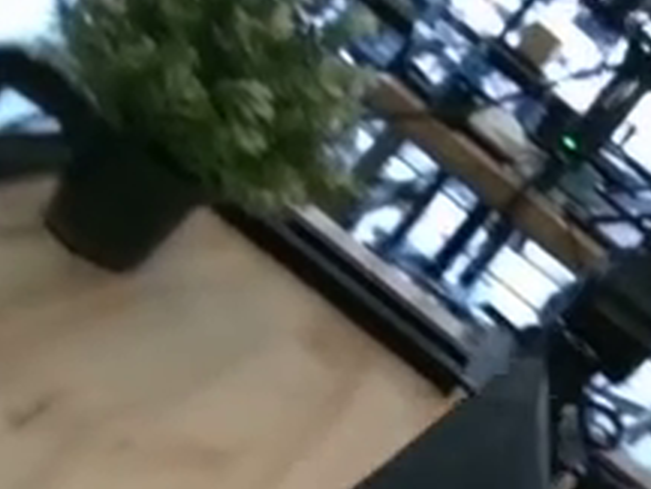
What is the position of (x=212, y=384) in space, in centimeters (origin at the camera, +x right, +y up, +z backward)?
(-5.9, -7.9, -58.3)

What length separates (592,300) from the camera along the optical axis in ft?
2.412

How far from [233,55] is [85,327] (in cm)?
16.8

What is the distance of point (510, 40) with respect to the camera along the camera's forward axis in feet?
11.089

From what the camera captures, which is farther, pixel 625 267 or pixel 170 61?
pixel 625 267

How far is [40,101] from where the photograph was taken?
2.323 ft

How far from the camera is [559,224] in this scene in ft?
6.427

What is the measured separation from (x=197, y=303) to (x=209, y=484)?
0.180m

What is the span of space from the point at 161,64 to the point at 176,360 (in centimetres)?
16.3

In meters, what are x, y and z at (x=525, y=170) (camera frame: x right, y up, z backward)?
(0.441, 0.163, -2.123)

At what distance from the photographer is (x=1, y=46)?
27.86 inches

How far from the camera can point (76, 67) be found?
57.1 centimetres

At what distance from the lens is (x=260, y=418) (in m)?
0.586

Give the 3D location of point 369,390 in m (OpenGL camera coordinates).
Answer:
(0.034, -0.104, -0.710)

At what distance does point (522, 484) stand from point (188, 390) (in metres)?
0.490

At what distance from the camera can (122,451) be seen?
48.4cm

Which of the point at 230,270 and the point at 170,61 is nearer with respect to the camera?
the point at 170,61

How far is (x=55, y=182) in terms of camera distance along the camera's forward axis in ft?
2.261

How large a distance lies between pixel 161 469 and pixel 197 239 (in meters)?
0.289

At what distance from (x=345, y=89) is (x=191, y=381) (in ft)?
0.623
